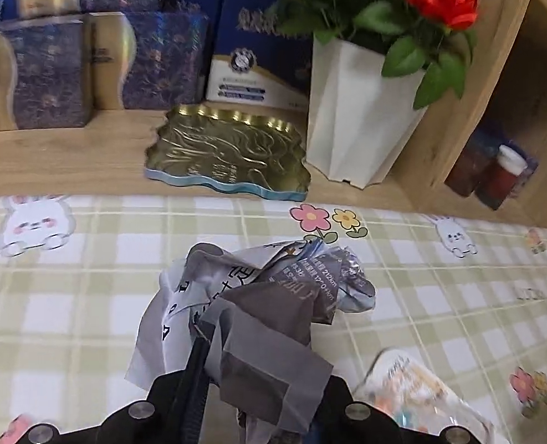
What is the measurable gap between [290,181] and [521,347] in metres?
0.345

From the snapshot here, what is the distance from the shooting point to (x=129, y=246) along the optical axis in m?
0.256

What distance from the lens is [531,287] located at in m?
0.375

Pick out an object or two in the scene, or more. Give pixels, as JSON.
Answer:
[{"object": "crumpled grey wrapper", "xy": [250, 301]}]

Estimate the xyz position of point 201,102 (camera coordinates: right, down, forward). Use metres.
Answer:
(-0.122, -0.211, 0.561)

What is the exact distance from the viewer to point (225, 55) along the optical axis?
20.42 inches

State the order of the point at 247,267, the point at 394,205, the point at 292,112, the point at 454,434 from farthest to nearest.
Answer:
the point at 292,112
the point at 394,205
the point at 247,267
the point at 454,434

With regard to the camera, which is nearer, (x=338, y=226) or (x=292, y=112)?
(x=338, y=226)

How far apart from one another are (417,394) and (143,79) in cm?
52.4

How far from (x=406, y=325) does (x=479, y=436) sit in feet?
0.395

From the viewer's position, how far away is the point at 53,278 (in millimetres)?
212

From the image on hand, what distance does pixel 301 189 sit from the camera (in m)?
0.422

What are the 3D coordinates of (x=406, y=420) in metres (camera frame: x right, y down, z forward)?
(0.098, 0.138, 0.200)

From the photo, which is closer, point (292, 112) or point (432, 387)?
point (432, 387)

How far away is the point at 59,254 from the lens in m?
0.230

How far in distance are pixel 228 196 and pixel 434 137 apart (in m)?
0.305

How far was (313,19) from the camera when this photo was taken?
1.098 ft

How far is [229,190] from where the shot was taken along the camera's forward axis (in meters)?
0.386
